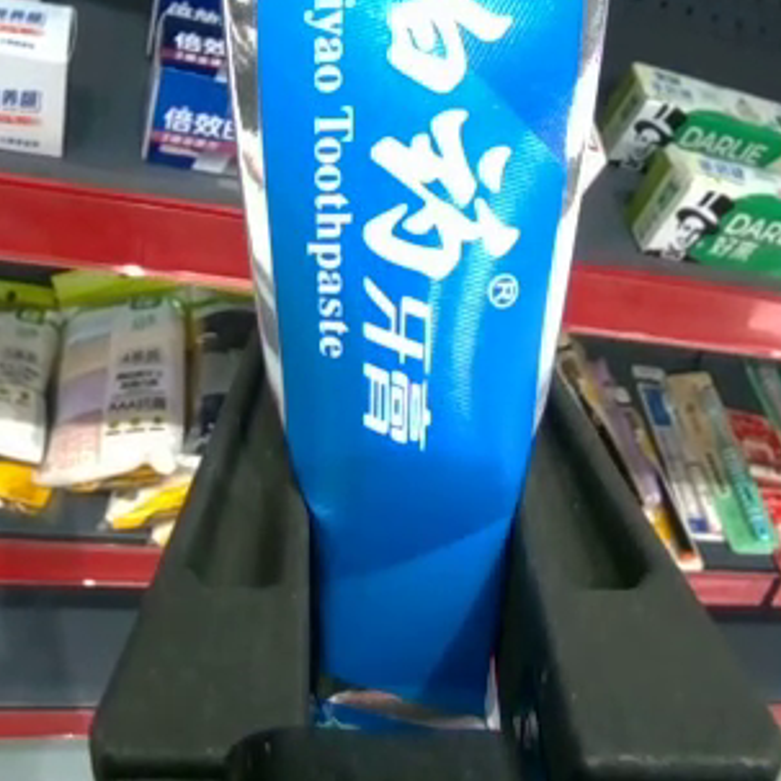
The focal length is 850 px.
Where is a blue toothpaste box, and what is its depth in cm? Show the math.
Pixel: (192, 143)
Edge pixels: (190, 16), (190, 168)
Apparent size = 168 - 16 = 152 px
Real size ≈ 6.9 cm
Depth = focal length × real size / apparent size = 850 × 6.9 / 152 = 38.6 cm
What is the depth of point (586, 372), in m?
0.970
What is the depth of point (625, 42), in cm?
67.1
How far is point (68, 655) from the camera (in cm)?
105.7
